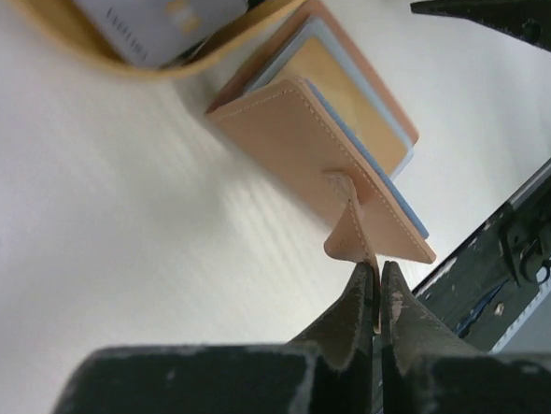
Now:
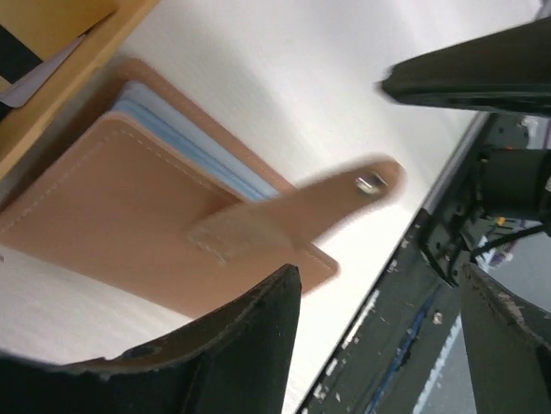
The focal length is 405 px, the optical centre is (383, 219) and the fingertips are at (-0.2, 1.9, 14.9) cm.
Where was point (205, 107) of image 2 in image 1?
[360, 45]
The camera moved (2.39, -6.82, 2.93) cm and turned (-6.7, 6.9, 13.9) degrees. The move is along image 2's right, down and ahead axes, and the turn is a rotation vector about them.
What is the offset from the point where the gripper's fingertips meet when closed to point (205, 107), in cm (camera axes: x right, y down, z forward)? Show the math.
Same point in image 1: (360, 45)
Lens distortion: small
Corrected for the turn = (360, 45) rotated by (6.7, -6.9, -13.9) degrees = (257, 0)
Shift in y = 0 - 107 = -107 px
Pixels from centre = 0 - 219 = -219 px
Depth = (focal length * move down - pixels from centre * move ahead) / shift = (405 * (-6.82) - (-219) * 2.93) / (-107) = (-2762.1 - (-641.67)) / (-107) = -2120.43 / (-107) = 19.8 cm
Right of the camera ≈ -8.8 cm
Down from the camera ≈ -5.6 cm
Offset = (right, down, depth) - fingertips = (-8.8, -5.6, 19.8) - (-0.2, 1.9, 14.9) = (-8.6, -7.5, 4.9) cm
Between the fingers? no
